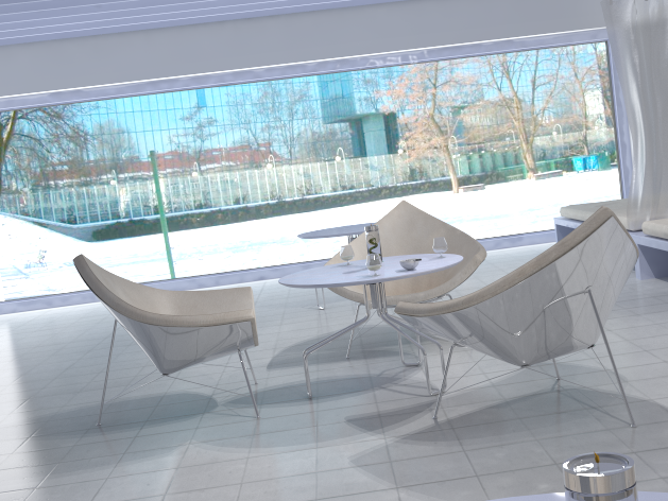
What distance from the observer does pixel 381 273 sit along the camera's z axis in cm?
394

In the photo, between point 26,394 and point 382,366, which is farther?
point 26,394

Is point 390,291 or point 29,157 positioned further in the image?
point 29,157

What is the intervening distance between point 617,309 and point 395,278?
6.62 ft

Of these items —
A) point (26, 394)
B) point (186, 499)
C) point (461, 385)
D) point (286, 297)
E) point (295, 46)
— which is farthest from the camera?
point (295, 46)

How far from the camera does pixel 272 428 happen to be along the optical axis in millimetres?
3778

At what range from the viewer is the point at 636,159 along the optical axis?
621 centimetres

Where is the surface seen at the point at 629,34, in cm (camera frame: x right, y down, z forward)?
(193, -142, 605)

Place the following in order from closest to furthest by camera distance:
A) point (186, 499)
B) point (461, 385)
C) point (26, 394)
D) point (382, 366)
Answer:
point (186, 499), point (461, 385), point (382, 366), point (26, 394)

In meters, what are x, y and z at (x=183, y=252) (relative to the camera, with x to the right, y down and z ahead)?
(-1.69, 0.02, 10.74)

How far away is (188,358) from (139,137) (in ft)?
23.1

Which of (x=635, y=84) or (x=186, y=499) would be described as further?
(x=635, y=84)

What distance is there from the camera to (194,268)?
1076 centimetres

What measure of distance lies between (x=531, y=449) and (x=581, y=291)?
0.57 meters

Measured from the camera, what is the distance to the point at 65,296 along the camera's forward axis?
29.9 feet

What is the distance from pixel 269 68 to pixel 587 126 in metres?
3.94

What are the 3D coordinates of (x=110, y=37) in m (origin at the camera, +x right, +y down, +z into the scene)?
(-2.04, -1.95, 8.78)

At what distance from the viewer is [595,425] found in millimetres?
3226

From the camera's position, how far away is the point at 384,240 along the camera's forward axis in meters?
5.37

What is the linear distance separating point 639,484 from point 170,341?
6.55 ft

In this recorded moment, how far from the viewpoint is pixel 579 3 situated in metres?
8.81

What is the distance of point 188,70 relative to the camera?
8.81 m

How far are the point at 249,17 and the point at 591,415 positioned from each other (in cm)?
630
